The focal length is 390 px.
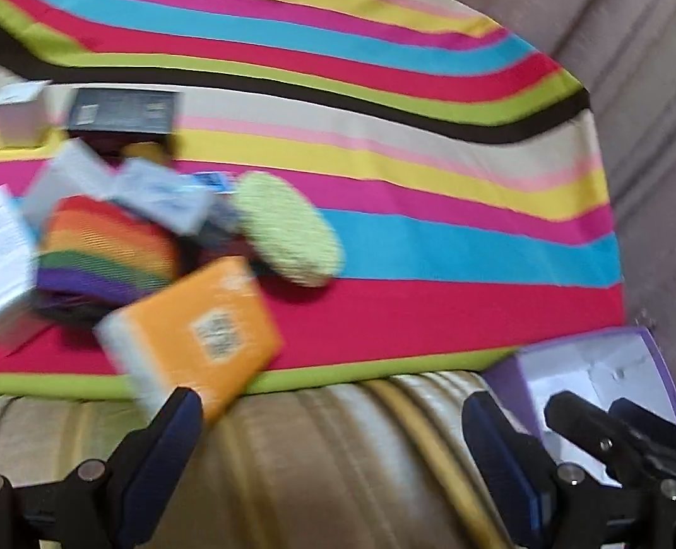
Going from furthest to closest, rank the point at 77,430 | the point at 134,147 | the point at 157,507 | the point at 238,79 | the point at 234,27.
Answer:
the point at 234,27
the point at 238,79
the point at 134,147
the point at 77,430
the point at 157,507

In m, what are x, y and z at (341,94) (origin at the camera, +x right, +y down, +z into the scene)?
(0.004, -0.216, 0.433)

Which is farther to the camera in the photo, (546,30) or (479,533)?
(546,30)

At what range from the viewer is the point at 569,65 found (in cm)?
56.8

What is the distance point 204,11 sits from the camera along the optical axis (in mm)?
430

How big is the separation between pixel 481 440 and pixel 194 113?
334 millimetres

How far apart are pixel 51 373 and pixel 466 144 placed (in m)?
0.505

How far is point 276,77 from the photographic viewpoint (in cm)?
40.5

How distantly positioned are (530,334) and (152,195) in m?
0.294

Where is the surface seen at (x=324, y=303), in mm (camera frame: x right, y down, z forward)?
(-8, 18, 239)

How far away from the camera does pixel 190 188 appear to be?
0.171 meters

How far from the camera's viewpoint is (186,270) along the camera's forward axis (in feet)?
0.628

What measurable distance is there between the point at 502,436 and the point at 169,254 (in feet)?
0.542

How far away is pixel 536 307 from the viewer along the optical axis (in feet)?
1.061

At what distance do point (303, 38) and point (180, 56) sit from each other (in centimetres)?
19.0

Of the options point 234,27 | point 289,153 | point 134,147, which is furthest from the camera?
point 234,27

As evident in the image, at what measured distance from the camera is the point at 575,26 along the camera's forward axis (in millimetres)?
505

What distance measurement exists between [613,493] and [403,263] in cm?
23.6

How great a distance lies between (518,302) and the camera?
0.316 meters

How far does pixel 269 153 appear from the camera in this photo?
0.311m

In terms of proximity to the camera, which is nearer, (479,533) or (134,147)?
(479,533)

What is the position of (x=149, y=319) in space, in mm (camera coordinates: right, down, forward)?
(-69, 16, 131)

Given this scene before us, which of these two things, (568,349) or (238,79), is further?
(238,79)
